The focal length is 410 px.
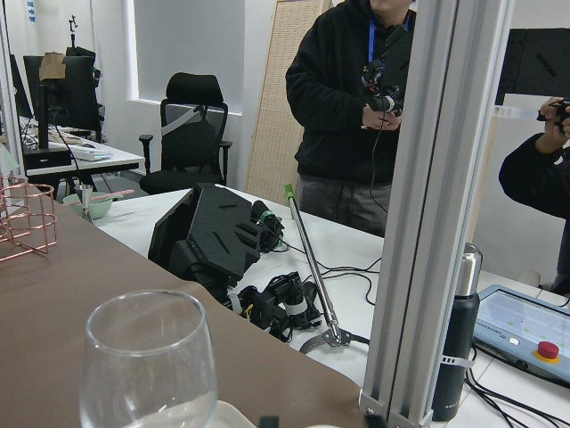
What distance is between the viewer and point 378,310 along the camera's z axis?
0.388 meters

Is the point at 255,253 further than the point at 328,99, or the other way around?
the point at 328,99

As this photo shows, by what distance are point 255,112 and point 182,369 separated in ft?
9.840

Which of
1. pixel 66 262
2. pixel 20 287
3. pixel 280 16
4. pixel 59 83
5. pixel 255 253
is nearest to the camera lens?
pixel 20 287

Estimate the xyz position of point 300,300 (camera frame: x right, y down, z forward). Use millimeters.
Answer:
(23, 142, 668)

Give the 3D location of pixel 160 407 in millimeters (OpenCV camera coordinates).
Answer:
(-64, 99, 209)

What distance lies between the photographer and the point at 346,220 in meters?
1.439

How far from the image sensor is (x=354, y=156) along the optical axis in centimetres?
133.1

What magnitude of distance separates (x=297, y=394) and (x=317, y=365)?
0.055 metres

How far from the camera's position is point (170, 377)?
0.208 meters

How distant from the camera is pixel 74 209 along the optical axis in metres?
1.155

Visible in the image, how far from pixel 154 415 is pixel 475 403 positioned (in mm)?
541

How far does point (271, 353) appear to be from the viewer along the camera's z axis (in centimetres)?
51.3

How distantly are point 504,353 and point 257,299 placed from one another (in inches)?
17.11

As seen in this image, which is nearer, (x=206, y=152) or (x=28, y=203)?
(x=28, y=203)

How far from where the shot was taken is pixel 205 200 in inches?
33.57

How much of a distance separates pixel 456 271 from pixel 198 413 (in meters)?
0.239

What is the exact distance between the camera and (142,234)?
3.702ft

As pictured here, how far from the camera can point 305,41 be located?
1.310m

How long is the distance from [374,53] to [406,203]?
1021mm

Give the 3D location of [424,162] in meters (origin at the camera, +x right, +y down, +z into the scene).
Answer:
(0.111, -0.040, 0.330)

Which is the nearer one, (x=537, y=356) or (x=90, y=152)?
(x=537, y=356)

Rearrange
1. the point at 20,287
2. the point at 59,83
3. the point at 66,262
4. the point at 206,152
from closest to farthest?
the point at 20,287
the point at 66,262
the point at 59,83
the point at 206,152
